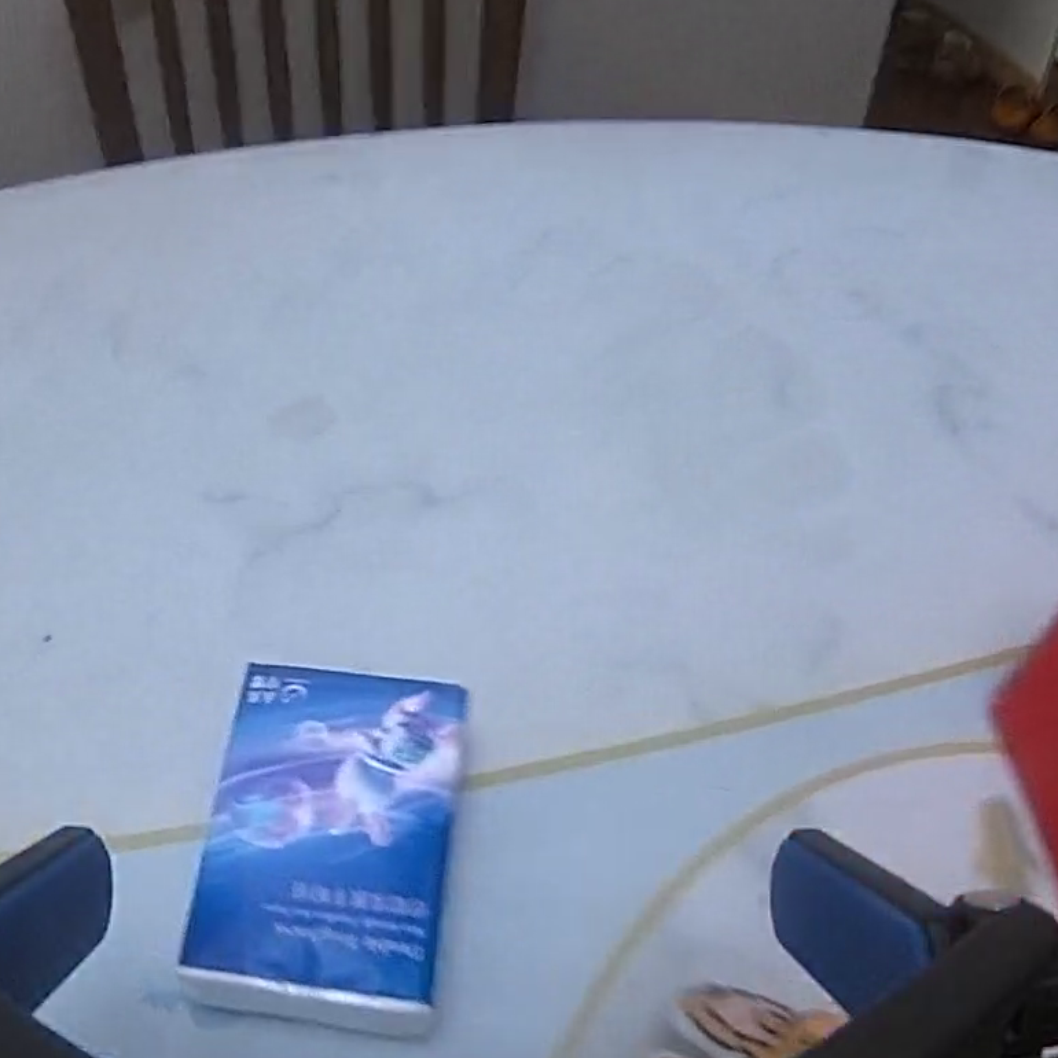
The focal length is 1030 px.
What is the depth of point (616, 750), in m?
0.242
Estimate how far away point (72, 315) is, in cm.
33.5
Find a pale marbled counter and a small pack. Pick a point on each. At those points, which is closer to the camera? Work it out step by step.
Pale marbled counter: at (404, 379), depth: about 31.6 cm
Small pack: at (335, 833), depth: about 19.9 cm
Depths: 19.9 < 31.6
Closer to the camera: small pack
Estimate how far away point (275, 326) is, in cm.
33.0
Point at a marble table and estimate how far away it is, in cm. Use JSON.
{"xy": [473, 379], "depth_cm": 31.7}
